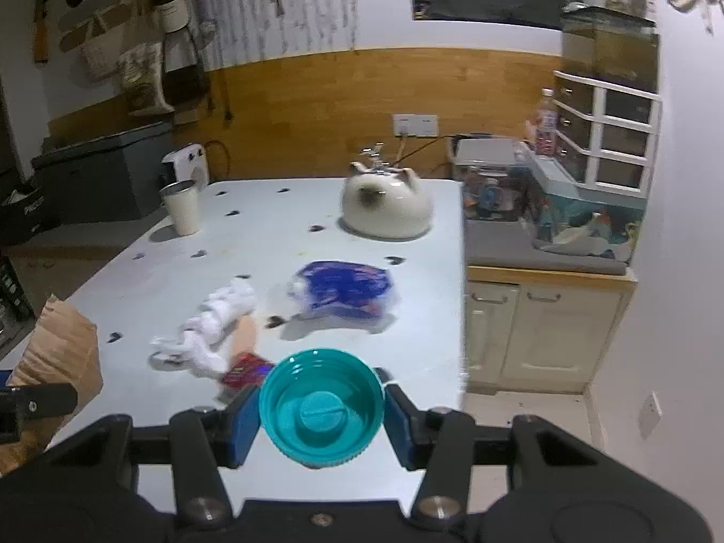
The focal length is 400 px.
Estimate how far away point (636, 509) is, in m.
0.043
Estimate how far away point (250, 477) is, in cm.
34.2
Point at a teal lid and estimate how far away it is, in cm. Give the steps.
Location: (321, 398)
Edge pixels: (271, 370), (369, 441)
Apparent span = sqrt((369 - 271)^2 + (441 - 370)^2) = 121 px
Real span: about 4.1 cm
Depth = focal length * real span / apparent span = 400 * 4.1 / 121 = 13.6 cm
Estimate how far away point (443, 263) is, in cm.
61.8
